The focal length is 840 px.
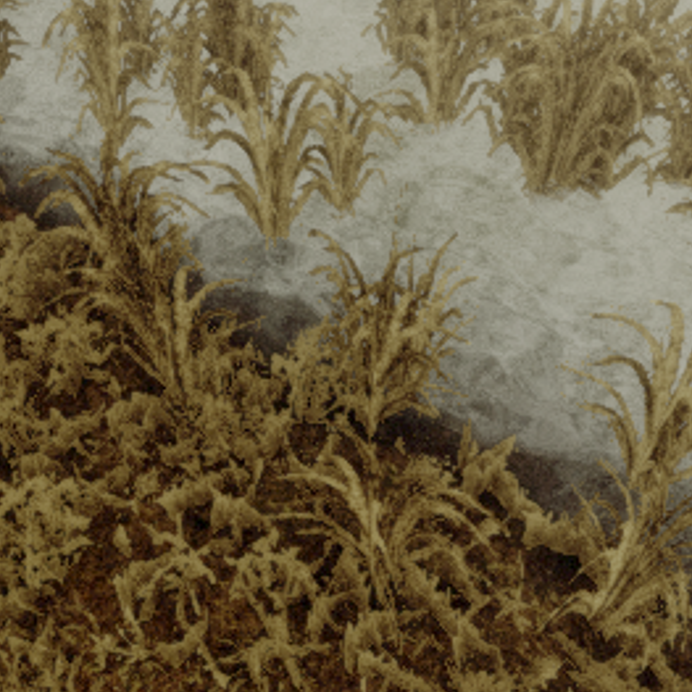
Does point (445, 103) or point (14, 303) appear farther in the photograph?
point (445, 103)

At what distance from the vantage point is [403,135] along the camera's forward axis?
7224 millimetres

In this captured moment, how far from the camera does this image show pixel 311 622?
15.8 ft

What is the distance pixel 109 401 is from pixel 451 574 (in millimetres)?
2291

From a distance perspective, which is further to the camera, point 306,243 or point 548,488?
point 306,243

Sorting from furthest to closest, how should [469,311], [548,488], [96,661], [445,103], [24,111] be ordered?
[24,111] → [445,103] → [469,311] → [548,488] → [96,661]

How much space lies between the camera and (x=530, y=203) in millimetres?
6708

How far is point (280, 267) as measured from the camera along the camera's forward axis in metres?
6.32

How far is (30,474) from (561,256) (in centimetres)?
402

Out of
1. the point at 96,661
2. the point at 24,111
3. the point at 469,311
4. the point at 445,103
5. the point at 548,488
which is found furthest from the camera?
the point at 24,111

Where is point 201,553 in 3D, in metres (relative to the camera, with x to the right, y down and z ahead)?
(-0.88, 1.16, 5.17)

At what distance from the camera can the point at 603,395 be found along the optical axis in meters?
5.87

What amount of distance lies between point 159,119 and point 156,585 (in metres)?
4.00

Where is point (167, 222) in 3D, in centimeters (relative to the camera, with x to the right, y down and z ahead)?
(-141, -97, 650)

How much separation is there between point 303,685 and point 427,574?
1001mm

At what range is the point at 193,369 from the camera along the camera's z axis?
17.4 ft

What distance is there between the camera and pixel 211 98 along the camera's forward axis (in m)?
5.25

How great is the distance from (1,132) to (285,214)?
116 inches

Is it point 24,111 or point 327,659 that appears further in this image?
point 24,111

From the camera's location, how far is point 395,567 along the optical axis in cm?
498

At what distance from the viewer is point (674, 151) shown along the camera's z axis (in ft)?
20.4

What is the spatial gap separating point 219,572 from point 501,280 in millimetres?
2838

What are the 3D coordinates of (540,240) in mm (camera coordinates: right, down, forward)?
(1385, -839, 6676)
